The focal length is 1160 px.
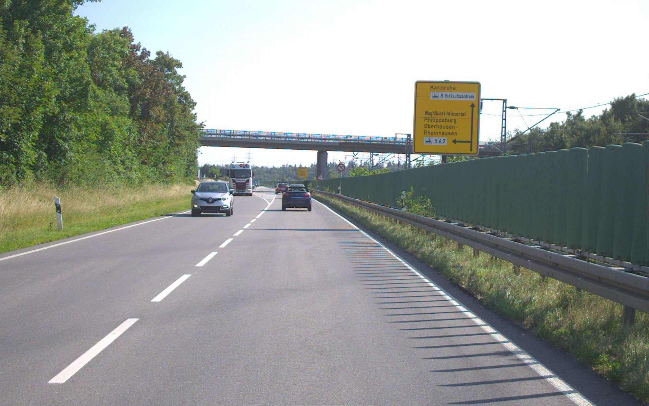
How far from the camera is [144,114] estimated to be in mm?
68503

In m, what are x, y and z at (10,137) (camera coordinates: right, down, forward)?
(-11.53, -2.24, 42.77)

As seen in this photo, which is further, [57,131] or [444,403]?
[57,131]

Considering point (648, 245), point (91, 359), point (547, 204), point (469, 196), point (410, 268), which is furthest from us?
point (469, 196)

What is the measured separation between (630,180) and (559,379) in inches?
130

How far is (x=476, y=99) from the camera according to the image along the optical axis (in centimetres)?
3968

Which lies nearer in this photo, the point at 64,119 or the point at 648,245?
the point at 648,245

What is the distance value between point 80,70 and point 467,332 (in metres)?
38.1

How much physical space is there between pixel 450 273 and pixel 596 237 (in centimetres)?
690

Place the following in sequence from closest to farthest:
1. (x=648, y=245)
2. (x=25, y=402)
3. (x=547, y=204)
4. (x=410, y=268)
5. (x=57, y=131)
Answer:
(x=25, y=402) < (x=648, y=245) < (x=547, y=204) < (x=410, y=268) < (x=57, y=131)

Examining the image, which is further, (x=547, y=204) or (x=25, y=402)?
(x=547, y=204)

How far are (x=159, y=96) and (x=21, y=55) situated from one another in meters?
35.1

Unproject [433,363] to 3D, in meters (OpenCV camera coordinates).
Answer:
(0.94, 1.39, 9.83)

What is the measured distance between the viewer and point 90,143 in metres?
54.4

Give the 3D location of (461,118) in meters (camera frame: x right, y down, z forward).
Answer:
(4.77, -2.73, 39.77)

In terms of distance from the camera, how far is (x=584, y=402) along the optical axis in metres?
8.22

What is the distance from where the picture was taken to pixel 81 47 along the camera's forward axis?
158 feet

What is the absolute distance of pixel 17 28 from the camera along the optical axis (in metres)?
40.7

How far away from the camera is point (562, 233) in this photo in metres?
15.0

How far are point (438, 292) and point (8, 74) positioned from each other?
2644 cm

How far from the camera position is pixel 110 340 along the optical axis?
10883 mm

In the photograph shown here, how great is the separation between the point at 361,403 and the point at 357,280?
31.8 feet

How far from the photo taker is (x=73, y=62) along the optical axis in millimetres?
47064
